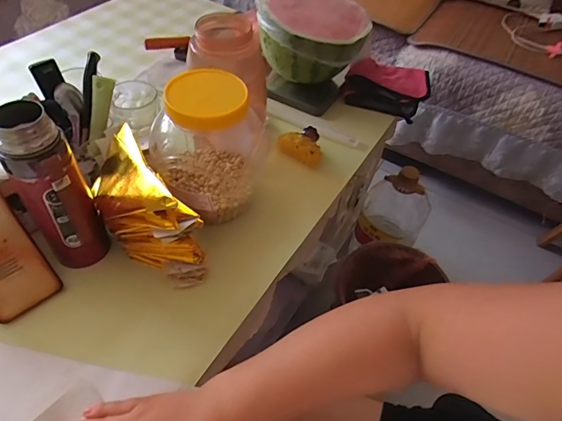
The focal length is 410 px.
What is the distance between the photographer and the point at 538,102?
3.311 feet

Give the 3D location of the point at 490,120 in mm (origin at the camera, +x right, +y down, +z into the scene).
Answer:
(550, -235, 1070)

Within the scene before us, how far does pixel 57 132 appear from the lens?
0.409m

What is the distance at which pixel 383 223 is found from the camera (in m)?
1.145

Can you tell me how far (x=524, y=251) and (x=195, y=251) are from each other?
1.159m

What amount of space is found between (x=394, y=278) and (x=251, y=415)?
22.42 inches

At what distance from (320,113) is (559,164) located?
728 mm

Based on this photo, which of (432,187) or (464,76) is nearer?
(464,76)

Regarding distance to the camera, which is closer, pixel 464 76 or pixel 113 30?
pixel 113 30

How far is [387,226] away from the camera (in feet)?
3.764

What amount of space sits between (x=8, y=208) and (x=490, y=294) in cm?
51.2

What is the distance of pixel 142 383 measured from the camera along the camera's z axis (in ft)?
1.420

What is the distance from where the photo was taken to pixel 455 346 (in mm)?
324

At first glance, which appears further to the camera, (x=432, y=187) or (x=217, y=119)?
(x=432, y=187)

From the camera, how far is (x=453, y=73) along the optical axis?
105.9cm

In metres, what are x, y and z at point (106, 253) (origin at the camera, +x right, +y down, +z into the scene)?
(-0.226, 0.056, 0.530)

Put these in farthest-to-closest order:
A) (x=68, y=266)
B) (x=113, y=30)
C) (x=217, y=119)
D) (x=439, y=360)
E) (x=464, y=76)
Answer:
(x=464, y=76), (x=113, y=30), (x=68, y=266), (x=217, y=119), (x=439, y=360)

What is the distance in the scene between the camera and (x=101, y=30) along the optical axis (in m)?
0.912

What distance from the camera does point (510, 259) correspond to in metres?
1.292

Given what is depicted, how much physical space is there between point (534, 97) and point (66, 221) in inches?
42.15

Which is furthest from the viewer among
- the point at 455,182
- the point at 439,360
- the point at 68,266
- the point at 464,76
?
the point at 455,182

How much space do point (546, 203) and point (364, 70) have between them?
2.419 feet

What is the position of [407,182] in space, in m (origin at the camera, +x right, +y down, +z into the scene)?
(0.275, -0.061, 0.889)
